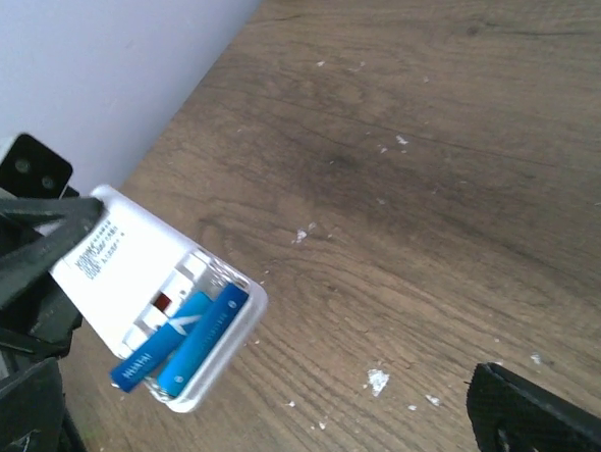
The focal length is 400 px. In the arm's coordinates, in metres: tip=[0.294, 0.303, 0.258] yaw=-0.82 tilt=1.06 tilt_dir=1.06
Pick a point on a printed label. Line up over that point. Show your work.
Printed label: at (104, 240)
Where the gripper would land: (441, 450)
Gap right in the image ~ -0.097 m
Gap up in the image ~ 0.075 m
Image right, in the arm's axes = (cos(yaw), sin(yaw)) = (cos(-0.82), sin(-0.82)) = (0.682, -0.731)
Image up, in the arm's axes = (-sin(yaw), cos(yaw)) = (0.731, 0.682)
Move = gap right * image right + gap up * image up = -0.097 * (0.682, -0.731) + 0.075 * (0.731, 0.682) = (-0.011, 0.122) m
New position = tip + move = (0.294, 0.303) + (-0.011, 0.122) = (0.283, 0.425) m
Length of the move = sqrt((-0.011)**2 + 0.122**2) = 0.122 m
Lined up to begin with (within 0.02 m)? 0.122 >= 0.02, so no
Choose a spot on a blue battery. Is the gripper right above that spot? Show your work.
Blue battery: at (221, 313)
Where the gripper would land: (441, 450)
Gap right in the image ~ -0.032 m
Gap up in the image ~ 0.031 m
Image right, in the arm's axes = (cos(yaw), sin(yaw)) = (cos(-0.82), sin(-0.82)) = (0.682, -0.731)
Image up, in the arm's axes = (-sin(yaw), cos(yaw)) = (0.731, 0.682)
Move = gap right * image right + gap up * image up = -0.032 * (0.682, -0.731) + 0.031 * (0.731, 0.682) = (0.001, 0.045) m
New position = tip + move = (0.294, 0.303) + (0.001, 0.045) = (0.295, 0.348) m
Length of the move = sqrt(0.001**2 + 0.045**2) = 0.045 m
Lined up (within 0.02 m)? 0.045 >= 0.02, so no
